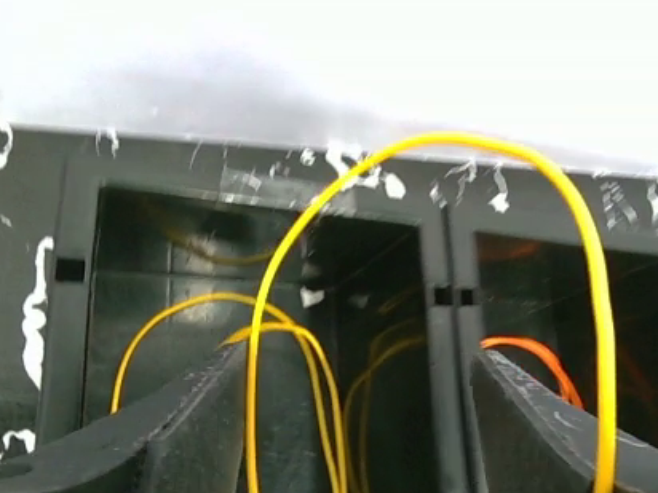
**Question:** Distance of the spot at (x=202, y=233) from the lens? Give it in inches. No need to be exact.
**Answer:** Around 8 in.

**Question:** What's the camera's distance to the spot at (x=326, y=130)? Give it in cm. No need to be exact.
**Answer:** The camera is 28 cm from the spot at (x=326, y=130).

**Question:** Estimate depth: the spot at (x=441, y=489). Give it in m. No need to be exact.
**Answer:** I'd estimate 0.18 m.

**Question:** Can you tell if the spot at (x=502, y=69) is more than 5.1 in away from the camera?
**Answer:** yes

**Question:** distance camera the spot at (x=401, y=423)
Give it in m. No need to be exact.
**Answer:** It's 0.20 m away.

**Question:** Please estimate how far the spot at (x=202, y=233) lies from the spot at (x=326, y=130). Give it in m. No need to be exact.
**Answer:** roughly 0.10 m

